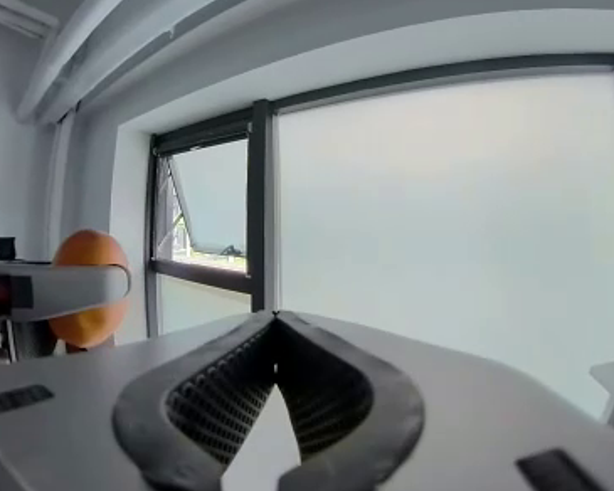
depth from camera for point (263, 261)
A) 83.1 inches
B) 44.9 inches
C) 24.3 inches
B) 44.9 inches

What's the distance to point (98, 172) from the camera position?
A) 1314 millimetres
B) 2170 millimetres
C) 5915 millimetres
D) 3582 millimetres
A) 1314 millimetres

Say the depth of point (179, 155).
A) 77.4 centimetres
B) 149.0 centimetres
B) 149.0 centimetres

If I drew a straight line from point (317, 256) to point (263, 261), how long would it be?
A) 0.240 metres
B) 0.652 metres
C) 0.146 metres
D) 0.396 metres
A) 0.240 metres

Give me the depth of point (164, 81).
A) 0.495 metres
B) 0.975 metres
B) 0.975 metres

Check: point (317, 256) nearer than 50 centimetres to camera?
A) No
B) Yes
A) No

